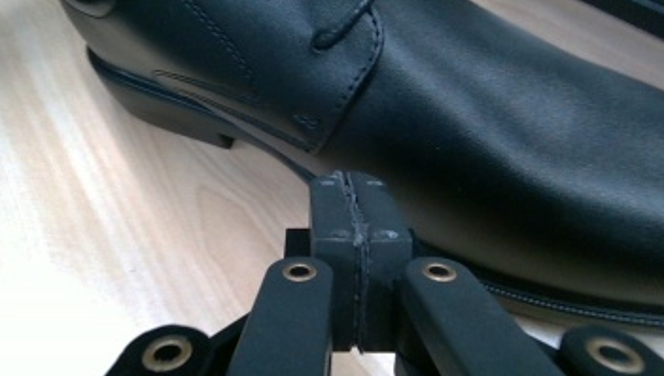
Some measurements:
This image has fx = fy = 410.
In this image, the depth of point (x=551, y=163) is roughly 4.4 inches.
The camera is separated from the shoe at (x=496, y=108) by 4.6 inches.
The camera sees point (x=366, y=55) at a depth of 5.2 inches.
